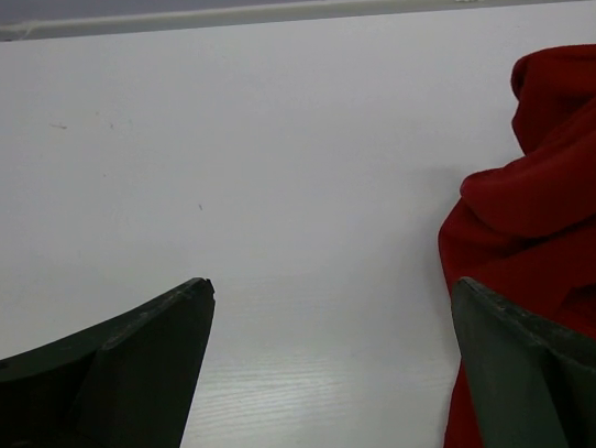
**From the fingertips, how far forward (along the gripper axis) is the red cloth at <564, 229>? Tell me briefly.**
The red cloth at <564, 229>: 11.3 cm.

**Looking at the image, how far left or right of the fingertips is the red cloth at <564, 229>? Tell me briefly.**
My estimate is 15.8 cm right.

